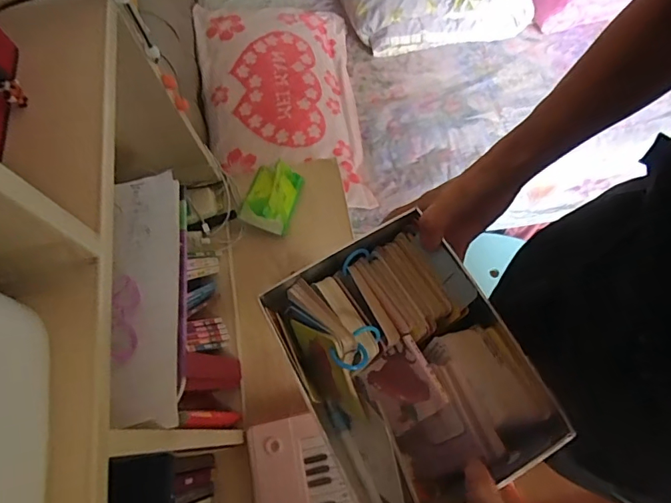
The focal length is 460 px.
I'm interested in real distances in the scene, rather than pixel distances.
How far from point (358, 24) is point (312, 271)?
45.72 inches

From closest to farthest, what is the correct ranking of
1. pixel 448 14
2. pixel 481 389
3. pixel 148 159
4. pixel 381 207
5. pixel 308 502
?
1. pixel 481 389
2. pixel 308 502
3. pixel 148 159
4. pixel 381 207
5. pixel 448 14

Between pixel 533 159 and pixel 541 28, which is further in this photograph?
pixel 541 28

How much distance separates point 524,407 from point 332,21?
1361mm

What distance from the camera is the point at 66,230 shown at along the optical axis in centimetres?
33.6

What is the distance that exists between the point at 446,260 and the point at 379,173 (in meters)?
0.840

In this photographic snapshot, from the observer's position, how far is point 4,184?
0.909 ft

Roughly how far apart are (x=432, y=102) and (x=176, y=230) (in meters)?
1.013

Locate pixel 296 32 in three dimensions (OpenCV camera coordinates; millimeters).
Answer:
(-119, -667, 1370)

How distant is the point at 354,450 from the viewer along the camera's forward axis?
0.461m

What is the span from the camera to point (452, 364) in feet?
1.425

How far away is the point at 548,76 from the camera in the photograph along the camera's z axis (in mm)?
1428

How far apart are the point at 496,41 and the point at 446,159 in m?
0.471

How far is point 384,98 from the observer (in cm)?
136.9

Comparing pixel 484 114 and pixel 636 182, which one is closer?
pixel 636 182

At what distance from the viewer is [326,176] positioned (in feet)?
3.074

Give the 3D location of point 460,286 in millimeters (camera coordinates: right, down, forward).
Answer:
(118, 32, 438)

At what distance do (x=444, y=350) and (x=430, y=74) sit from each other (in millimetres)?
1170

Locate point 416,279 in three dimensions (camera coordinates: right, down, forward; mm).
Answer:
(80, 27, 462)

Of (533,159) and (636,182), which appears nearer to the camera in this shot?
(533,159)

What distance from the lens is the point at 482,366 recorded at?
0.430m

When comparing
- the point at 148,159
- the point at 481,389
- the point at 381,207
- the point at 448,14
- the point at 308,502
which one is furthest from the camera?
the point at 448,14

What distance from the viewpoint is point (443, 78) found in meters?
1.394
